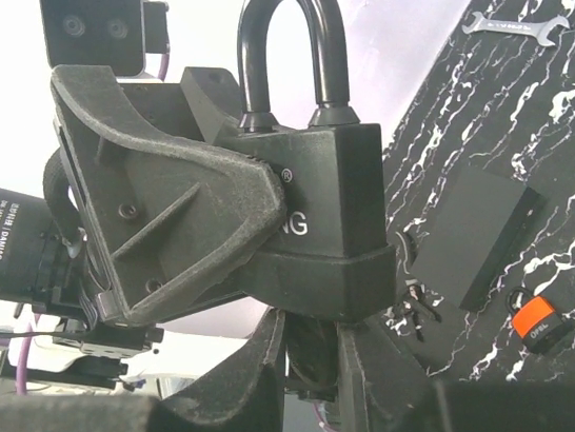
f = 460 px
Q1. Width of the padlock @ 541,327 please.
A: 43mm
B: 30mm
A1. A: 43mm

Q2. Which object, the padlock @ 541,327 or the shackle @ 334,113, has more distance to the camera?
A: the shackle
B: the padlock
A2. B: the padlock

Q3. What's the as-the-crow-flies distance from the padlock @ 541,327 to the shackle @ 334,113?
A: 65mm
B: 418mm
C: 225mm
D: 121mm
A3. B: 418mm

